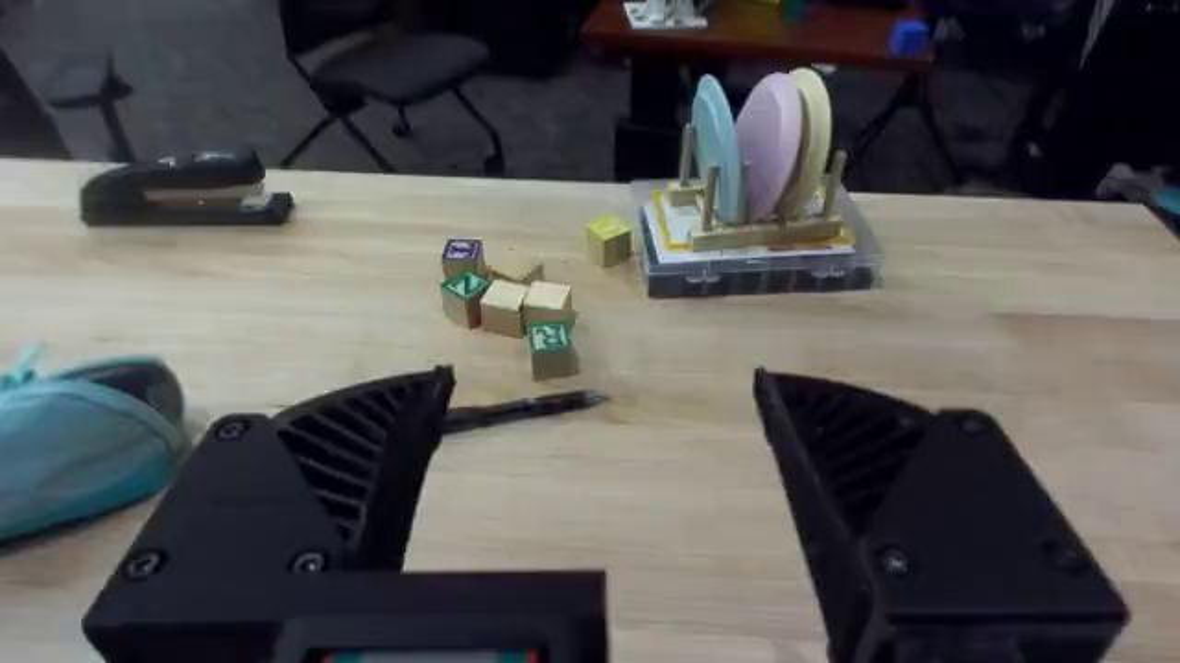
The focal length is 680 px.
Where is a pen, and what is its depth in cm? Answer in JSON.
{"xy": [526, 411], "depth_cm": 45.8}
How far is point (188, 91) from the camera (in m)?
2.757
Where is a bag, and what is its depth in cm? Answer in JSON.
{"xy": [74, 444], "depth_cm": 37.0}
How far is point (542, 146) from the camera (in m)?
2.558
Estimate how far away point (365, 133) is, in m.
2.590
